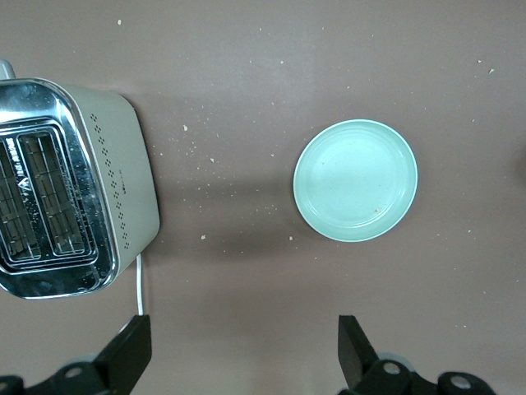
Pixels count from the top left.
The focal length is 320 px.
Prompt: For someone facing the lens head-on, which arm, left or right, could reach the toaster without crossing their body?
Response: right

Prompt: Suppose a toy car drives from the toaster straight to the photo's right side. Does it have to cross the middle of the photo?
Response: yes

